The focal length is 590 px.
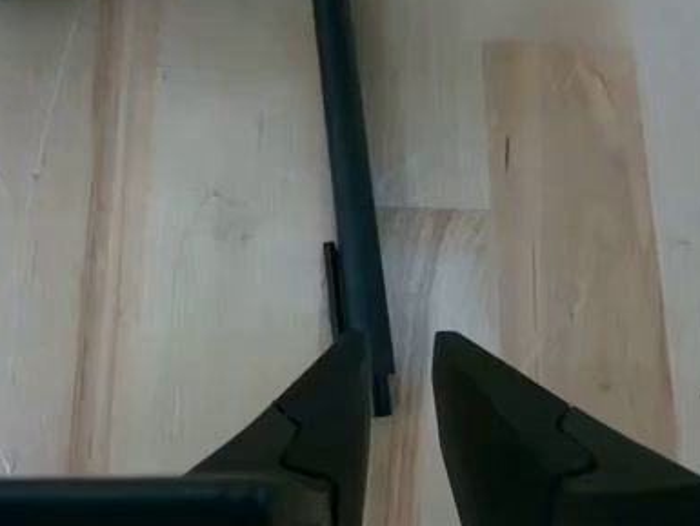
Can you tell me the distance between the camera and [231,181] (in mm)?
148

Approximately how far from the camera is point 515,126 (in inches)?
6.16

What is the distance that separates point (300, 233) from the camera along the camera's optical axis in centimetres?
14.7

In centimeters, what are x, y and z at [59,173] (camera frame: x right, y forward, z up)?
(-7.3, 14.6, 2.2)

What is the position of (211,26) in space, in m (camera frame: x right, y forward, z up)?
(-0.037, 0.157, 0.063)

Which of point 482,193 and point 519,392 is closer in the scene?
point 519,392

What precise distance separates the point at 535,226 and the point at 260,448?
0.108m

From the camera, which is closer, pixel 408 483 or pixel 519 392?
pixel 519 392

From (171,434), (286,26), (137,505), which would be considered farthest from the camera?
(286,26)

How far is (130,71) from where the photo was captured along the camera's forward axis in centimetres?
15.2

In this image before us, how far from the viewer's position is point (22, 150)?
146 millimetres

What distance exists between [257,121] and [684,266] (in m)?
0.117

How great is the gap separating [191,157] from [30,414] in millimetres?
71

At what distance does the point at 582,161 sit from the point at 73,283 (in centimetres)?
13.3

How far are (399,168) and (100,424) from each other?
9.4cm

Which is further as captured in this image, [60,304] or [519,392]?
[60,304]

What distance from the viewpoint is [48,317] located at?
0.139 m

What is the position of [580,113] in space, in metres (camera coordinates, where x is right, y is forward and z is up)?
(0.062, 0.158, 0.040)

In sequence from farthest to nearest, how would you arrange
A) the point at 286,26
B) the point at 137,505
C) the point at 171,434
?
the point at 286,26, the point at 171,434, the point at 137,505

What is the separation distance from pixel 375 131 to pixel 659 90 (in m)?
0.081

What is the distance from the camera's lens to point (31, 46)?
0.152 metres

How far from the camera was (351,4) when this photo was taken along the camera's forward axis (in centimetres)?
16.1

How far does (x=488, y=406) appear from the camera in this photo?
7.5 cm
